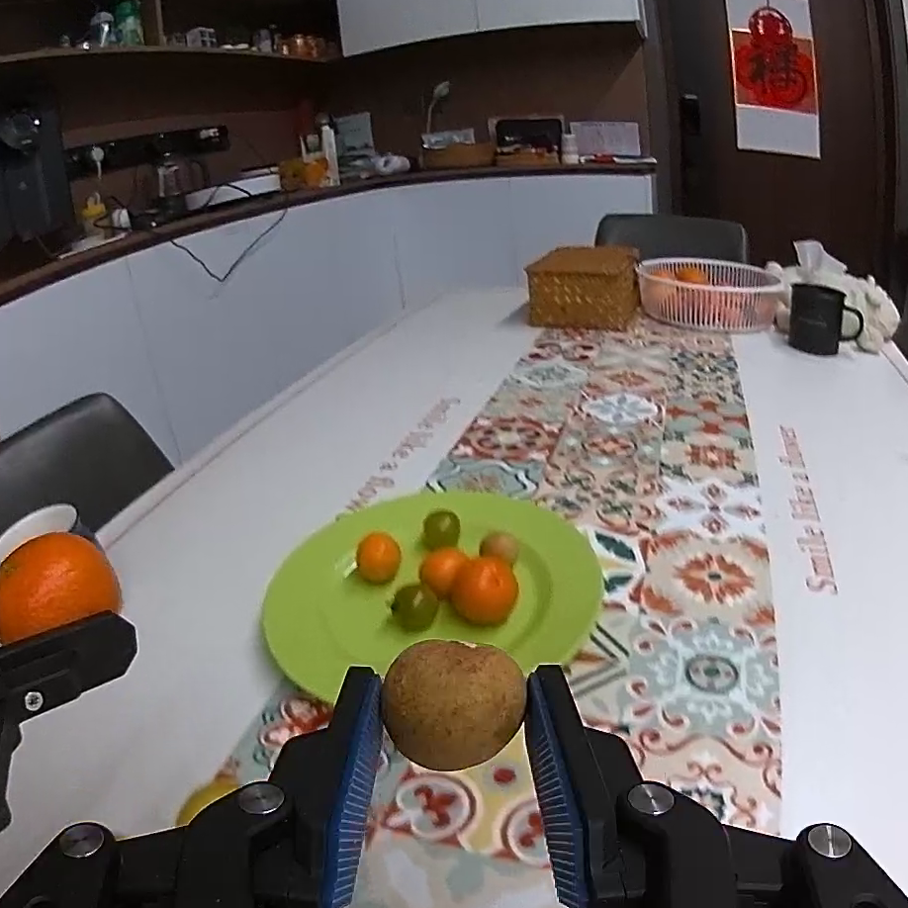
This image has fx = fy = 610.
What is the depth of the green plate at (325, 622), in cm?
39.3
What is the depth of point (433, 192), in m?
1.836
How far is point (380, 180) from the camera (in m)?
1.788
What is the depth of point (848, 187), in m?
1.670
